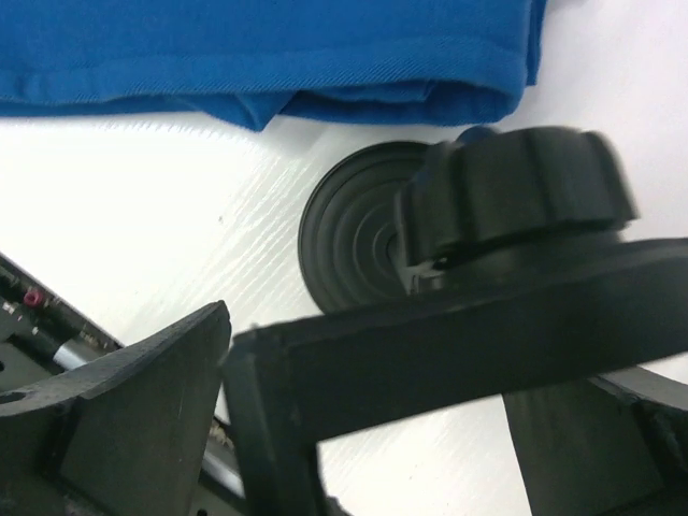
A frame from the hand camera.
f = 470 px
Operator: In the direction the gripper is pointing, how far off is the blue cloth at [370, 61]?
Robot: ~99 mm
Operator: lateral offset of the blue cloth at [370, 61] from the gripper fingers?
Robot: 4 mm right
